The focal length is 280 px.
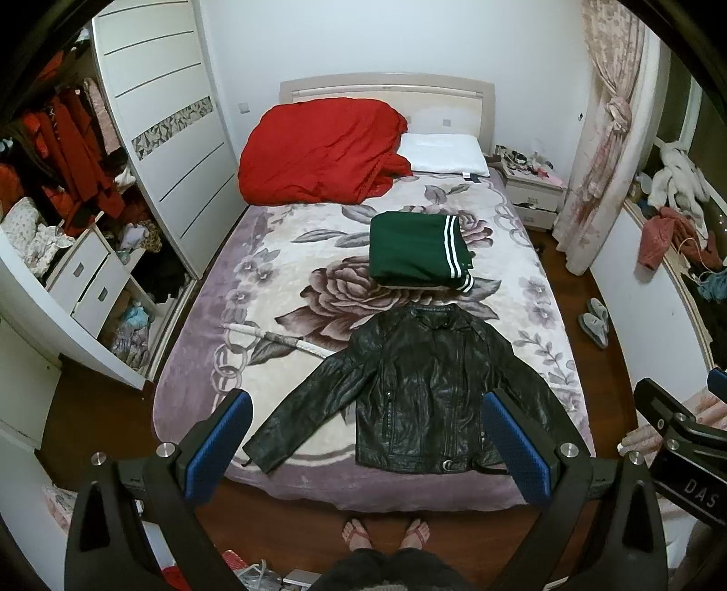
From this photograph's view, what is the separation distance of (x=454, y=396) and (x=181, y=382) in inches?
33.91

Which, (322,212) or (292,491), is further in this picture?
(322,212)

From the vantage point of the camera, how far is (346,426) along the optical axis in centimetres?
68.2

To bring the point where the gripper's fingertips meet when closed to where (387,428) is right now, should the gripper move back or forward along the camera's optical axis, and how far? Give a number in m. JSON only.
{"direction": "forward", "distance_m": 0.535}

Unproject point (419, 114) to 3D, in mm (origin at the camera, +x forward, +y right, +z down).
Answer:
(1487, 359, -1273)

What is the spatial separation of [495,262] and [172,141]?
1.82 metres

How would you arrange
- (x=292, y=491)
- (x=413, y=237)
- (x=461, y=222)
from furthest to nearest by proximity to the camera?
(x=461, y=222) → (x=413, y=237) → (x=292, y=491)

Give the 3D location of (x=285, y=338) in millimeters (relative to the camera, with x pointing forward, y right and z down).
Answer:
(850, -251, 97)

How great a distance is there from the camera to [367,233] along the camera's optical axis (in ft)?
3.71

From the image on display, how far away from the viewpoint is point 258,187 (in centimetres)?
128.3

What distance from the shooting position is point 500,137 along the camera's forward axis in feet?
5.04

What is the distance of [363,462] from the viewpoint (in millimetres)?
617

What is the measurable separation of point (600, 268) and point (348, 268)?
5.619 ft

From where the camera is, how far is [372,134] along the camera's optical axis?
1.29 m

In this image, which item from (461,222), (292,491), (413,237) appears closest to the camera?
(292,491)

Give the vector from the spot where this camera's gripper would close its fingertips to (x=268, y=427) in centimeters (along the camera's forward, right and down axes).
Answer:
(54.1, -25.9, 28.7)

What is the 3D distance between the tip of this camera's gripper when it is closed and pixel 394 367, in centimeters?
65.0

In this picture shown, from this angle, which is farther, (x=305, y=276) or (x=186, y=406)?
(x=305, y=276)

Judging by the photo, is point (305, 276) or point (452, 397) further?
point (305, 276)

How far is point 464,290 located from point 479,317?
109 mm

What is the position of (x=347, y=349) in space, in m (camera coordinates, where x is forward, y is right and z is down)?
(0.802, -0.050, 0.121)

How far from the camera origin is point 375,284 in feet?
3.16

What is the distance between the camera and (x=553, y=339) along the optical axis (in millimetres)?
809

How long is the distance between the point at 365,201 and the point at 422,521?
1.43m

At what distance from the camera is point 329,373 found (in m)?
0.76

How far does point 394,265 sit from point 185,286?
1519 millimetres

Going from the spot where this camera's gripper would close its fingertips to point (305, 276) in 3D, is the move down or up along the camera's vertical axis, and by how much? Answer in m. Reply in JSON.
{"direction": "up", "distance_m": 0.151}
